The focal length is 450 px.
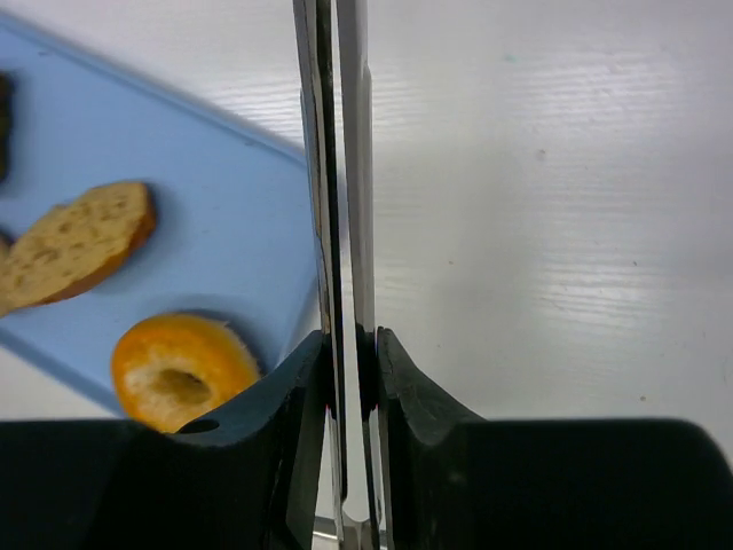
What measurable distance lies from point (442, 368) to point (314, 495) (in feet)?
0.559

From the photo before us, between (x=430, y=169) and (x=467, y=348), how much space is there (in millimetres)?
98

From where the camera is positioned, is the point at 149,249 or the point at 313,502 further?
the point at 149,249

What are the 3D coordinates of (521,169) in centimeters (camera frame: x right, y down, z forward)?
(7.2, -5.2, 21.3)

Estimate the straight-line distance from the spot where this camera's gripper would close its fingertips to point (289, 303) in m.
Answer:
0.122

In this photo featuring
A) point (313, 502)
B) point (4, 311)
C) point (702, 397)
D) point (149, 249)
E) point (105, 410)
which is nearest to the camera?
point (313, 502)

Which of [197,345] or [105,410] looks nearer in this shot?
[197,345]

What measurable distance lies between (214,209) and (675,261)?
0.238 metres

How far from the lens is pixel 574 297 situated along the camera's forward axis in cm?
22.3

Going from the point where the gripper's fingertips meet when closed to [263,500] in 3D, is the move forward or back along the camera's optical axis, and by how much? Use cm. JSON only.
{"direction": "back", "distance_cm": 9.5}

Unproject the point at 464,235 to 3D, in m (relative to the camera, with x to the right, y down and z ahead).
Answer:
(0.048, -0.022, 0.229)

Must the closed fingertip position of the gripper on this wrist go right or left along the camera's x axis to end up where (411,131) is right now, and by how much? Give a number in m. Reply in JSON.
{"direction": "right", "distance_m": 0.026}

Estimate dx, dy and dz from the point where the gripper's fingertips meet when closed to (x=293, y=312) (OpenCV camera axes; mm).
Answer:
(-39, 1, 115)

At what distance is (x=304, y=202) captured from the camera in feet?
0.799

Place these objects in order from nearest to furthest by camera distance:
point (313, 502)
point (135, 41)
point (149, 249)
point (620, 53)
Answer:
point (313, 502), point (620, 53), point (135, 41), point (149, 249)

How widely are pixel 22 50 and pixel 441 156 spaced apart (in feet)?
0.833

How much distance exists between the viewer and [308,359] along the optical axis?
111 mm

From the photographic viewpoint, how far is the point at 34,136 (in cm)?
27.8

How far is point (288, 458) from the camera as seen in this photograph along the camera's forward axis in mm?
65

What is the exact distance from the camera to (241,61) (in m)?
0.233

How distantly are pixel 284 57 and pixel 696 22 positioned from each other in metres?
0.181

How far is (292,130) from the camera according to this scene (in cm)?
23.6

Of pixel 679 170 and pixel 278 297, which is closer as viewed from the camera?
pixel 679 170

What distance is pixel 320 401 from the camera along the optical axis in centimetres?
10.5

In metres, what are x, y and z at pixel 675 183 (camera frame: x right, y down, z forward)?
(0.136, -0.042, 0.199)

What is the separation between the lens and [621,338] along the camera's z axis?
22.3cm

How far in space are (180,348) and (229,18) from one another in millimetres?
176
